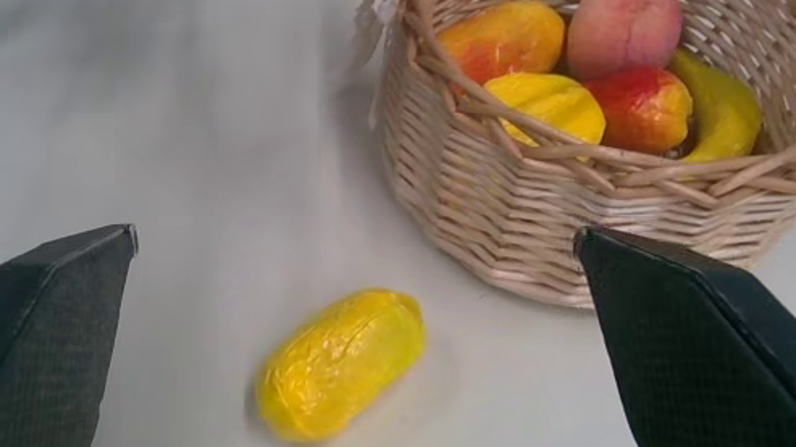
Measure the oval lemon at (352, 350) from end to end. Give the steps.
Actual span ≈ 7.5 cm
Opposite edges: (267, 426), (412, 298)
Span in the image = √((412 − 267)² + (426 − 298)²) = 193 px
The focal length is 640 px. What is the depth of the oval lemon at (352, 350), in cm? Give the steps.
Distance from the camera = focal length × actual span ÷ span in the image = 640 × 7.5 ÷ 193 = 24.9 cm
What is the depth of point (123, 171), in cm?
35.1
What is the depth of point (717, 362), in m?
0.07
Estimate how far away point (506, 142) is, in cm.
22.9
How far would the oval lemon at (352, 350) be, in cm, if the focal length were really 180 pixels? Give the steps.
Distance from the camera = focal length × actual span ÷ span in the image = 180 × 7.5 ÷ 193 = 7.0 cm
